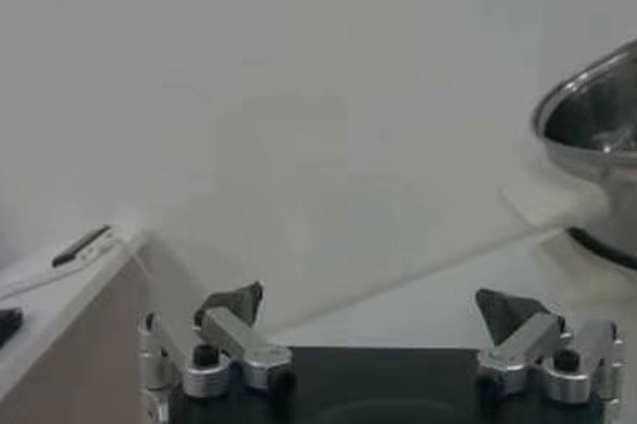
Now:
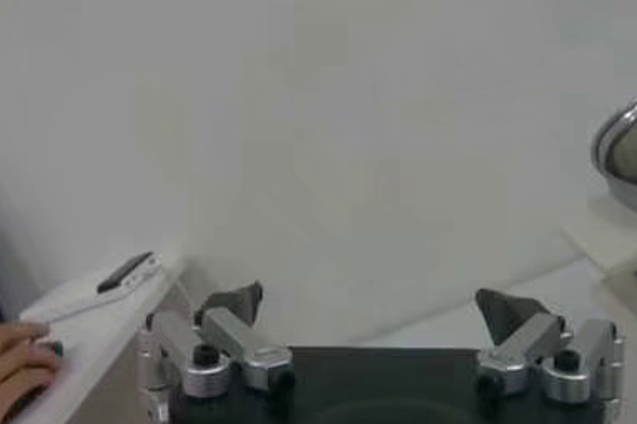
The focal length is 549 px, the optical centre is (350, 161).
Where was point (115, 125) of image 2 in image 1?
[71, 98]
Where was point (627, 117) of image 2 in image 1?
[569, 87]
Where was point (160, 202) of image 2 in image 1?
[118, 176]
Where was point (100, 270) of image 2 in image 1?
[57, 245]
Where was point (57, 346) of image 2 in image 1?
[10, 316]
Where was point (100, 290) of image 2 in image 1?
[55, 263]
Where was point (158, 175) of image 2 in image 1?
[116, 149]
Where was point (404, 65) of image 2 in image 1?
[361, 38]
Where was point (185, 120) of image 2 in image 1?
[142, 93]
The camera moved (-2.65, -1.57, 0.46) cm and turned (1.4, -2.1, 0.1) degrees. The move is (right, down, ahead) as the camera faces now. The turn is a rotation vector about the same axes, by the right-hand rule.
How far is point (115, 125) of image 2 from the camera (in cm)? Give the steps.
Same point in image 1: (71, 98)
Lens distortion: small
With the camera's turn undone = (71, 98) rotated by (-1.4, 2.1, -0.1) degrees = (96, 113)
Shift in x = 96 − 115 = -19 px
Pixels from centre = 96 − 350 = -254 px
Depth = (focal length × move right − pixels from centre × move ahead) / shift = (549 × (-2.65) − (-254) × 0.46) / (-19) = (-1454.85 − (-116.84)) / (-19) = -1338.01 / (-19) = 70.4 cm
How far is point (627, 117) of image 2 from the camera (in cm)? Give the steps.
Same point in image 1: (569, 87)
Lens distortion: small
With the camera's turn undone = (569, 87) rotated by (-1.4, 2.1, -0.1) degrees = (592, 99)
Shift in x = 592 − 627 = -35 px
Pixels from centre = 592 − 350 = 242 px
Depth = (focal length × move right − pixels from centre × move ahead) / shift = (549 × (-2.65) − 242 × 0.46) / (-35) = (-1454.85 − 111.32) / (-35) = -1566.17 / (-35) = 44.7 cm
